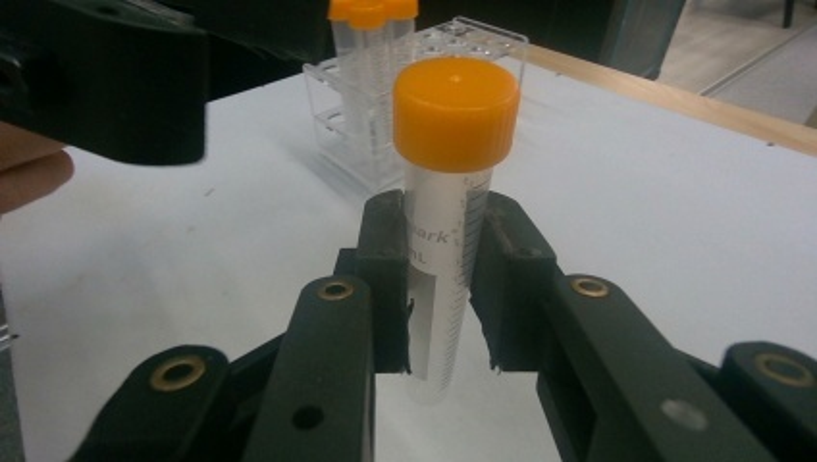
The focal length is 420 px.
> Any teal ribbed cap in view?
no
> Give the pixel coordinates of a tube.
column 448, row 239
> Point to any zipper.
zipper not found
